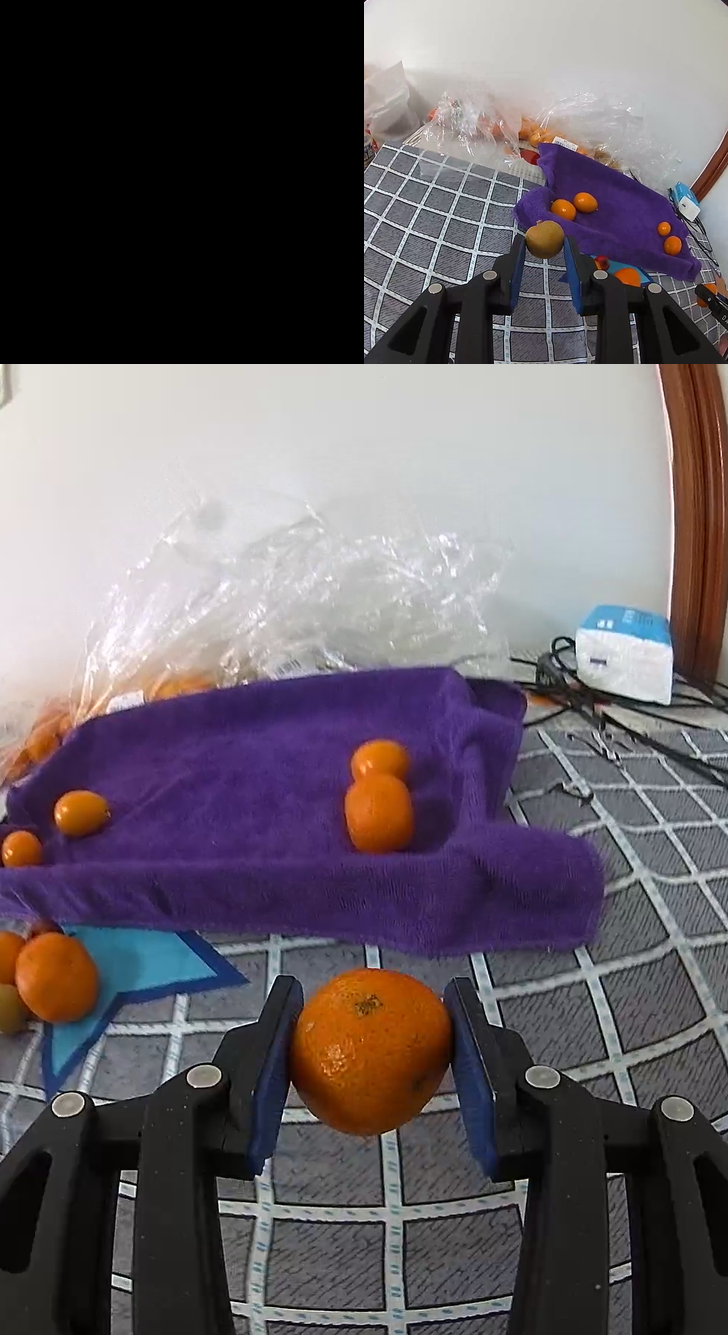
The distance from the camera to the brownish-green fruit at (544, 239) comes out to 4.8 inches.
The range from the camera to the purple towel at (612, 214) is 12.4 inches.
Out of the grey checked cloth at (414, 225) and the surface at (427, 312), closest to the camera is the surface at (427, 312).
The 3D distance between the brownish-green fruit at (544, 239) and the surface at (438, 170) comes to 7.9 inches.
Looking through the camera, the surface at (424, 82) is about 15.1 inches away.
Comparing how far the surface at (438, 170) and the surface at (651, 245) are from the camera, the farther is the surface at (651, 245).
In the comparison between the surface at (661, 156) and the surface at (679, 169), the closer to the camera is the surface at (661, 156).
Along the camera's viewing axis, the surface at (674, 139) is 19.3 inches out.
